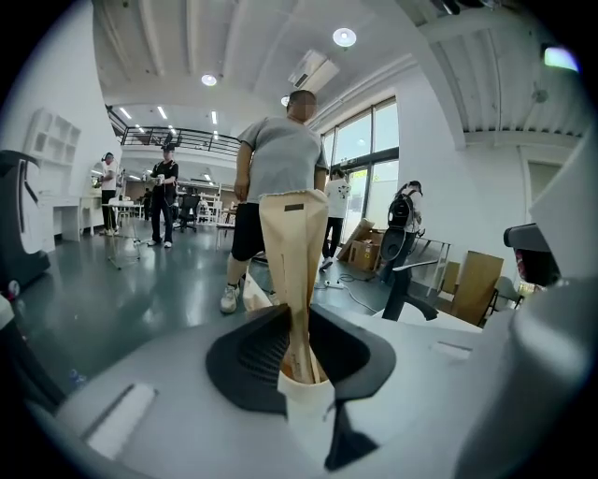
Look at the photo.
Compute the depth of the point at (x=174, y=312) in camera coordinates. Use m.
That's 0.732 m.
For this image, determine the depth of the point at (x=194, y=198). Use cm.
About 313.1 cm.
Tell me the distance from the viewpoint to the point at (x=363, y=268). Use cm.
229.6 cm from the camera.
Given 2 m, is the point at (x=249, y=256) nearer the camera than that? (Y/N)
Y
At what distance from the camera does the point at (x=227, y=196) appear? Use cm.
Estimated at 757.6 cm.
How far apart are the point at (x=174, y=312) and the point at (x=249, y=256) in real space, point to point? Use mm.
The distance is about 706 mm.
